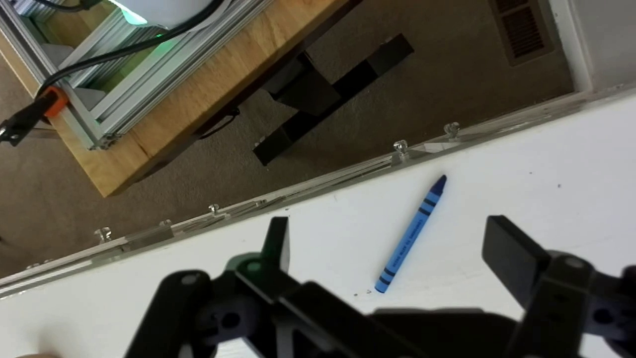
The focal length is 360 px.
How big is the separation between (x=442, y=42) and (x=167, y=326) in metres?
1.210

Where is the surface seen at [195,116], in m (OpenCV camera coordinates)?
(-0.167, -0.087, 0.488)

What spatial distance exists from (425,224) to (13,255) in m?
1.901

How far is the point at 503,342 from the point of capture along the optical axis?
85mm

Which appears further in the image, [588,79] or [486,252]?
[588,79]

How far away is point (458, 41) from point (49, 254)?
174.6 centimetres

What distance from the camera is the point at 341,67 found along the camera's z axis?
118.5 centimetres

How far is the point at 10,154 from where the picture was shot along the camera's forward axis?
1.482m

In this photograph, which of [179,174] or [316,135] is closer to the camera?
[316,135]

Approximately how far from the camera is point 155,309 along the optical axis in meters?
0.094

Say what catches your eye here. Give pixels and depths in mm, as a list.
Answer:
- crayon (410, 235): 234 mm

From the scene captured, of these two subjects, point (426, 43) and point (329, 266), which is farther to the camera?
point (426, 43)

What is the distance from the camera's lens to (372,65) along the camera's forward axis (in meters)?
1.122

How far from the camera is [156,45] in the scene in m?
0.461

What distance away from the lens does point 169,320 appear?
0.090m

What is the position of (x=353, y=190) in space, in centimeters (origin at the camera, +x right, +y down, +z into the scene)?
(2.2, 0.6, 24.4)

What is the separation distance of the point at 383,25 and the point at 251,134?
55.7cm

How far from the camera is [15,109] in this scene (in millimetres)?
1415
